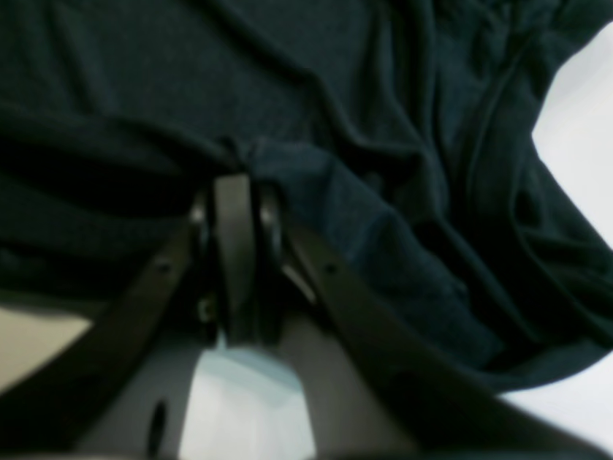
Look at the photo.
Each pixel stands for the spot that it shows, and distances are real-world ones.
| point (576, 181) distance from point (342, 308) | 0.176 m |
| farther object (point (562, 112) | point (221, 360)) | point (562, 112) |
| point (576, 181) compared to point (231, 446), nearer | point (231, 446) |
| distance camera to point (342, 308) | 0.072 m |
